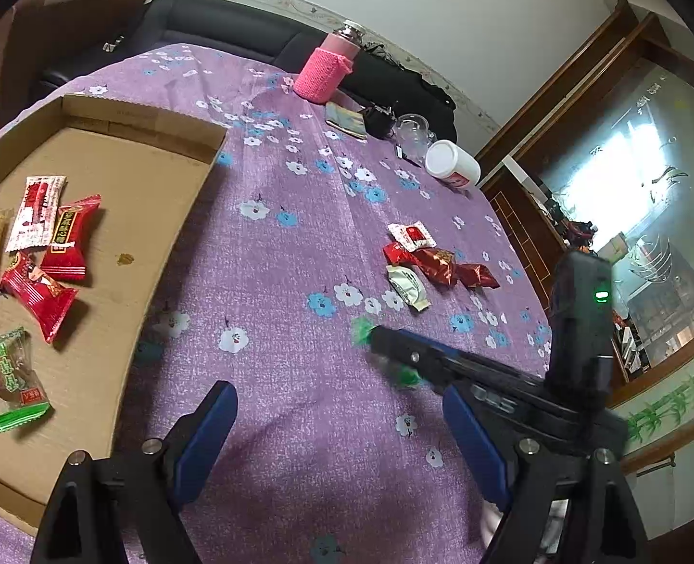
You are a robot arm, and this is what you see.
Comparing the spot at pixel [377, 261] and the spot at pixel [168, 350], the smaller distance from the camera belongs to the spot at pixel [168, 350].
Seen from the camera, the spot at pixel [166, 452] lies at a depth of 62 millimeters.
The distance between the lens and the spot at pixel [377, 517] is 140 millimeters.
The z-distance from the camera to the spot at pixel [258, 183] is 257 millimeters.
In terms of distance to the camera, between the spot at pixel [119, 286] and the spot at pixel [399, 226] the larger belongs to the spot at pixel [399, 226].
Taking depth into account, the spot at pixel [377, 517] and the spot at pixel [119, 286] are 212 millimeters apart.
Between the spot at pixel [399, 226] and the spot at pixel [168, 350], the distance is 263 millimeters.
